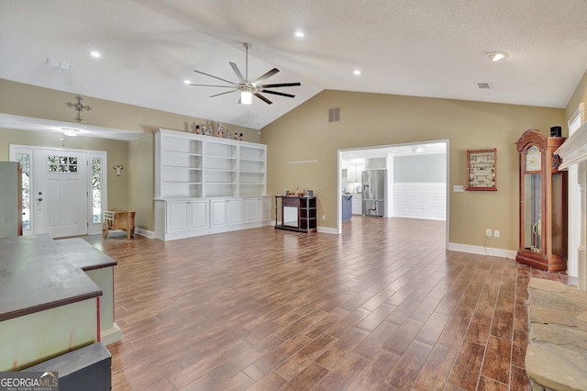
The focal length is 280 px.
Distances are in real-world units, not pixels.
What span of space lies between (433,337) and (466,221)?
12.1 ft

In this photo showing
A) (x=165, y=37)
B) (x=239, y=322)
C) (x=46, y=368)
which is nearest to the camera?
(x=46, y=368)

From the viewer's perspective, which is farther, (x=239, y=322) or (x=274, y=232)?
(x=274, y=232)

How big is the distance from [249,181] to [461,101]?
583 cm

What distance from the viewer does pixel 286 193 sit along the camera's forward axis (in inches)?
316

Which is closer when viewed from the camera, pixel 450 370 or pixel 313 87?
pixel 450 370

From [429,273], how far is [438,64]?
9.02 ft

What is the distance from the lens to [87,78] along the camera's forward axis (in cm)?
508

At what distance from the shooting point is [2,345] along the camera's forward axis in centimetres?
102

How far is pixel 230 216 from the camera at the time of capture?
25.3ft

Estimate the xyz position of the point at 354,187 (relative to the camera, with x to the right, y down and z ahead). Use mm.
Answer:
(2591, -331, 12062)

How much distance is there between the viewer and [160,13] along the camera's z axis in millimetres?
3842

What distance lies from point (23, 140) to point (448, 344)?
8.65 metres

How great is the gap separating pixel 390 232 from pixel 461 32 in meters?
5.49

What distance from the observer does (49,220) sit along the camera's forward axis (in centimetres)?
670

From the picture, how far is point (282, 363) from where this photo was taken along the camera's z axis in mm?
1938

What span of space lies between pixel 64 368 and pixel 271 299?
7.03 ft

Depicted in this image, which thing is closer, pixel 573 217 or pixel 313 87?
pixel 573 217

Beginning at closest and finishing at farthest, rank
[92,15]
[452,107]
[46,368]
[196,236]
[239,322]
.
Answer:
[46,368] < [239,322] < [92,15] < [452,107] < [196,236]

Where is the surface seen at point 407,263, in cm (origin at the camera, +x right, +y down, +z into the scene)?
(178, 107, 443)

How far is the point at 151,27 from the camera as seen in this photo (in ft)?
13.6

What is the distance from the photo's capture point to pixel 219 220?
24.4 ft

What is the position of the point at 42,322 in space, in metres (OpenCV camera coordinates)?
(-0.98, 0.50, 1.11)
